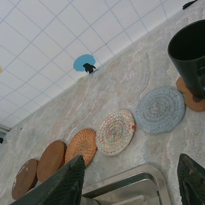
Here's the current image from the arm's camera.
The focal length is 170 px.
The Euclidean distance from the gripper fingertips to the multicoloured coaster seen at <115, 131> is two hundred seventy-four millimetres.
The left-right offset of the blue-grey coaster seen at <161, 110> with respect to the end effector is sixty millimetres right.
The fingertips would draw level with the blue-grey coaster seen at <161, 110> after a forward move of two hundred sixteen millimetres.
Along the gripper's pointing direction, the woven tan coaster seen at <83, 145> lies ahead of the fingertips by two hundred fifty millimetres.
